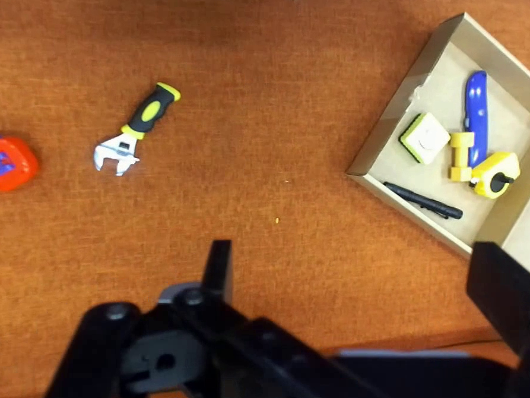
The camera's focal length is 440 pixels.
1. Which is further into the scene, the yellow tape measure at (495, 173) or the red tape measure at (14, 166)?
yellow tape measure
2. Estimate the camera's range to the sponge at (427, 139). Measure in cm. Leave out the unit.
59.8
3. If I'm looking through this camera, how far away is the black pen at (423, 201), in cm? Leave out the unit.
61.3
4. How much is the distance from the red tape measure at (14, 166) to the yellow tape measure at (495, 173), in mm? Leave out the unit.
610
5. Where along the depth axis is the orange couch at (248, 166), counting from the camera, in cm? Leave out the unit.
56.3
